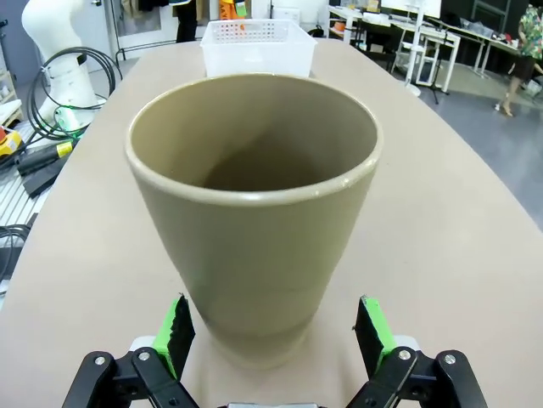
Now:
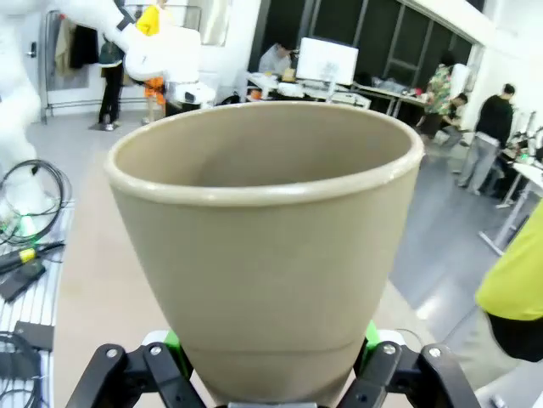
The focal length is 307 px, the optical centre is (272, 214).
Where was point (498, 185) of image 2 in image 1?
out of view
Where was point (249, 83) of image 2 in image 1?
[331, 15]
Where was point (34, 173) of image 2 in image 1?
[80, 63]
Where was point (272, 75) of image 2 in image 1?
[355, 8]
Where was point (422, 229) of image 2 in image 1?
[517, 176]
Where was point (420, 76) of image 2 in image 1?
[508, 22]
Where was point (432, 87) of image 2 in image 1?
[523, 27]
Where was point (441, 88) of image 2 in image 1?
[533, 30]
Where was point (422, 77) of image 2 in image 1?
[510, 24]
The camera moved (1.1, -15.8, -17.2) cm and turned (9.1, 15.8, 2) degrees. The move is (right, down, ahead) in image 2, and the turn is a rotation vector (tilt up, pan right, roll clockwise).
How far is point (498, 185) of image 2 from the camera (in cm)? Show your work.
Same point in image 1: out of view, so can't triangulate
Depth by eye: about 359.2 cm
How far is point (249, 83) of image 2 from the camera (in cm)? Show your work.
Same point in image 1: (331, 15)
Lens distortion: too large to triangulate
Depth by eye: about 350.8 cm
